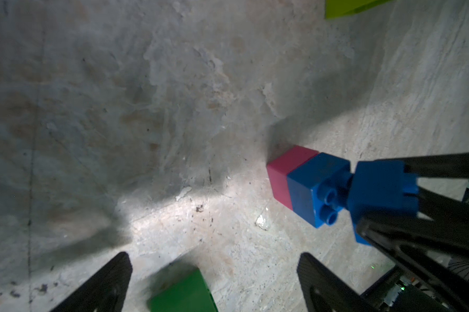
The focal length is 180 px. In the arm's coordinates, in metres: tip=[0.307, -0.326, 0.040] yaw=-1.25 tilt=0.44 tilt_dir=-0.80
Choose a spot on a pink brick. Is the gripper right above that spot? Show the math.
Pink brick: pixel (285, 171)
Where the gripper would land: (196, 223)
Error right in the image ≈ 0.059 m
Error up in the image ≈ 0.033 m
Image right, in the arm's axes = (cos(yaw), sin(yaw)) = (cos(-1.25), sin(-1.25)) = (0.315, -0.949)
Image up, in the arm's axes = (-sin(yaw), cos(yaw)) = (0.949, 0.315)
Move = error right × image right + error up × image up = 0.059 × (0.315, -0.949) + 0.033 × (0.949, 0.315) = (0.050, -0.046) m
Target = tip + move = (0.307, -0.326) + (0.050, -0.046) = (0.357, -0.372) m
Length of the move = √(0.050² + (-0.046)²) = 0.068 m
Lined up (within 0.02 m)? 0.068 ≥ 0.02, so no
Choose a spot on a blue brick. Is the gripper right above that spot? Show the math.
Blue brick: pixel (312, 184)
Where the gripper would land: (196, 223)
Error right in the image ≈ 0.063 m
Error up in the image ≈ 0.031 m
Image right, in the arm's axes = (cos(yaw), sin(yaw)) = (cos(-1.25), sin(-1.25)) = (0.315, -0.949)
Image up, in the arm's axes = (-sin(yaw), cos(yaw)) = (0.949, 0.315)
Move = error right × image right + error up × image up = 0.063 × (0.315, -0.949) + 0.031 × (0.949, 0.315) = (0.049, -0.050) m
Target = tip + move = (0.307, -0.326) + (0.049, -0.050) = (0.356, -0.376) m
Length of the move = √(0.049² + (-0.050)²) = 0.070 m
Lined up (within 0.02 m)? 0.070 ≥ 0.02, so no
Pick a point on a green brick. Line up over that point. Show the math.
Green brick: pixel (182, 292)
Where the gripper would land: (196, 223)
Error right in the image ≈ -0.013 m
Error up in the image ≈ -0.043 m
Image right, in the arm's axes = (cos(yaw), sin(yaw)) = (cos(-1.25), sin(-1.25)) = (0.315, -0.949)
Image up, in the arm's axes = (-sin(yaw), cos(yaw)) = (0.949, 0.315)
Move = error right × image right + error up × image up = -0.013 × (0.315, -0.949) + (-0.043) × (0.949, 0.315) = (-0.045, -0.001) m
Target = tip + move = (0.307, -0.326) + (-0.045, -0.001) = (0.262, -0.327) m
Length of the move = √((-0.045)² + (-0.001)²) = 0.045 m
Lined up before the move (within 0.02 m)? 0.045 ≥ 0.02, so no
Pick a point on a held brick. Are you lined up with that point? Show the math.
Held brick: pixel (380, 188)
Where the gripper would land: (196, 223)
Error right in the image ≈ 0.089 m
Error up in the image ≈ 0.033 m
Image right, in the arm's axes = (cos(yaw), sin(yaw)) = (cos(-1.25), sin(-1.25)) = (0.315, -0.949)
Image up, in the arm's axes = (-sin(yaw), cos(yaw)) = (0.949, 0.315)
Move = error right × image right + error up × image up = 0.089 × (0.315, -0.949) + 0.033 × (0.949, 0.315) = (0.059, -0.074) m
Target = tip + move = (0.307, -0.326) + (0.059, -0.074) = (0.366, -0.400) m
Length of the move = √(0.059² + (-0.074)²) = 0.095 m
Lined up (within 0.02 m)? 0.095 ≥ 0.02, so no
